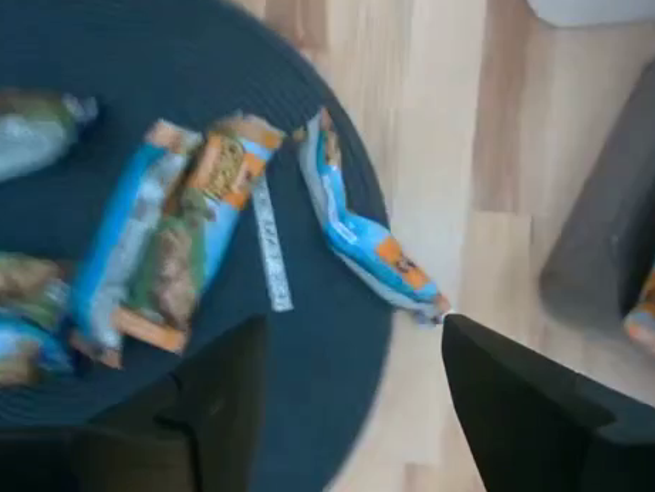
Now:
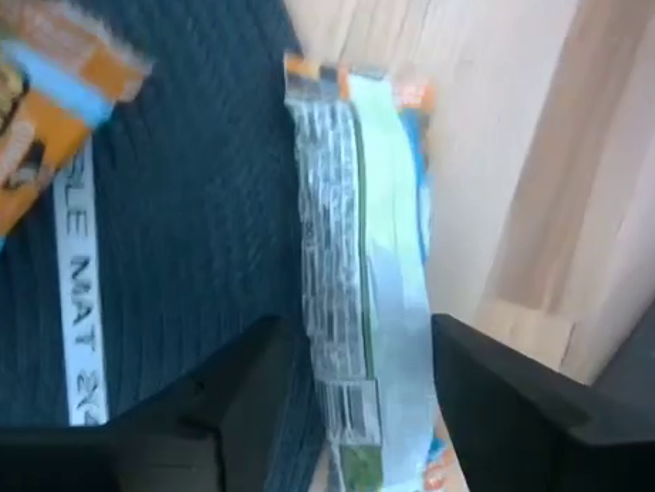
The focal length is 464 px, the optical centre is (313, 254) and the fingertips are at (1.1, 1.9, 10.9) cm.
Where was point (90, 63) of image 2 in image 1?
[263, 137]
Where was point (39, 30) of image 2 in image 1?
[245, 130]
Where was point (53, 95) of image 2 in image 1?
[252, 152]
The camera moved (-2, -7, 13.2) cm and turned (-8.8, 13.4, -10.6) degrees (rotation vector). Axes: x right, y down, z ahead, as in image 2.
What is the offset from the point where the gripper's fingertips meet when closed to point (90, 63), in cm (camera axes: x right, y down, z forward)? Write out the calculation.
In image 1: (263, 137)
Lens distortion: small
Without the rotation = (263, 137) rotated by (8.8, -13.4, 10.6) degrees = (175, 30)
Disparity in x = 175 − 90 = 85 px
Pixels from centre = 175 − 313 = -138 px
Depth = (focal length × move right − pixels from centre × move ahead) / disparity = (464 × (-2) − (-138) × 13.2) / 85 = (-928 − (-1821.6)) / 85 = 893.6 / 85 = 10.5 cm
Right of the camera = (x − centre x) × depth / focal length = (90 − 313) × 10.5 / 464 = -5.0 cm
Down from the camera = (y − centre y) × depth / focal length = (63 − 254) × 10.5 / 464 = -4.3 cm
From the fingertips = (right, down, depth) − fingertips = (-5.0, -4.3, 10.5) − (1.1, 1.9, 10.9) = (-6.1, -6.2, -0.4) cm
Is that point where the fingertips would close? no
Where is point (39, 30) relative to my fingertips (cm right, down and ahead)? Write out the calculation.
In image 1: (245, 130)
Lens distortion: small
Without the rotation = (245, 130) rotated by (8.8, -13.4, 10.6) degrees = (156, 17)
Disparity in x = 156 − 39 = 117 px
Pixels from centre = 156 − 313 = -157 px
Depth = (focal length × move right − pixels from centre × move ahead) / disparity = (464 × (-2) − (-157) × 13.2) / 117 = (-928 − (-2072.4)) / 117 = 1144.4 / 117 = 9.8 cm
Right of the camera = (x − centre x) × depth / focal length = (39 − 313) × 9.8 / 464 = -5.8 cm
Down from the camera = (y − centre y) × depth / focal length = (30 − 254) × 9.8 / 464 = -4.7 cm
From the fingertips = (right, down, depth) − fingertips = (-5.8, -4.7, 9.8) − (1.1, 1.9, 10.9) = (-6.9, -6.6, -1.1) cm
Is that point where the fingertips would close? no
